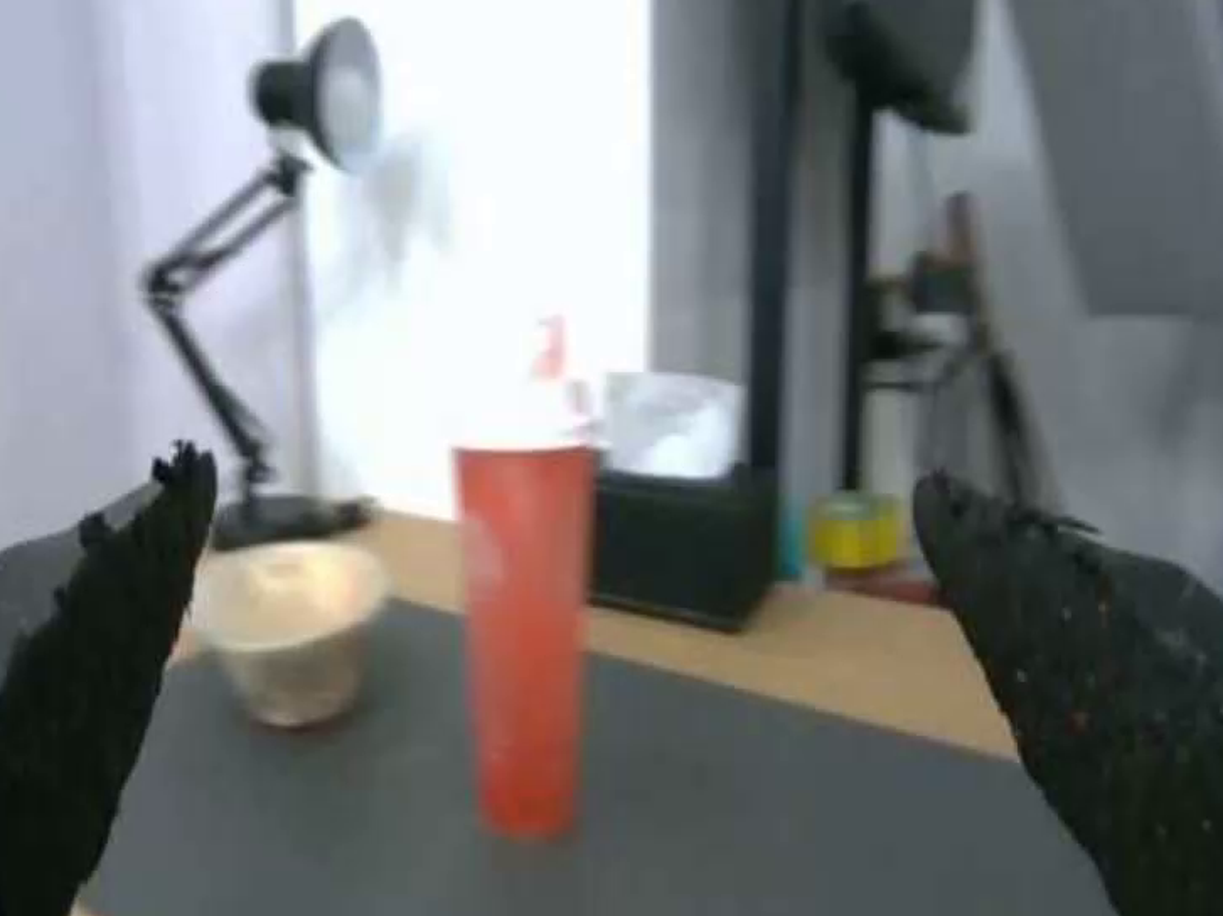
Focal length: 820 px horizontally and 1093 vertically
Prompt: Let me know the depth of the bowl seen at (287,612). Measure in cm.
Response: 69

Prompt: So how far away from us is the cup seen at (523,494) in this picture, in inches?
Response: 17

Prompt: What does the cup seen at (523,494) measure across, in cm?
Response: 6

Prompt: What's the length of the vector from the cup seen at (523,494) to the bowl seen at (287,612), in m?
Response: 0.33

